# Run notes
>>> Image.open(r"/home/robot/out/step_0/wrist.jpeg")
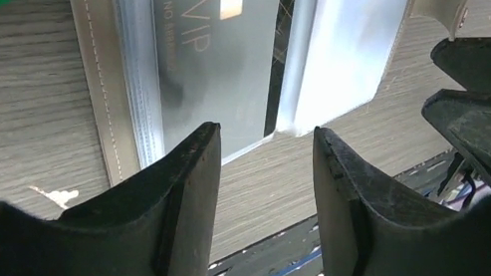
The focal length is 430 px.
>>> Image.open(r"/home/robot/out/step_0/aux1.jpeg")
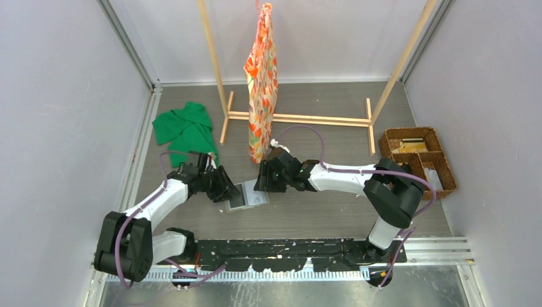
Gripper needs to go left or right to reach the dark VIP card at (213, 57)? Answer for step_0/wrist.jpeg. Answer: left
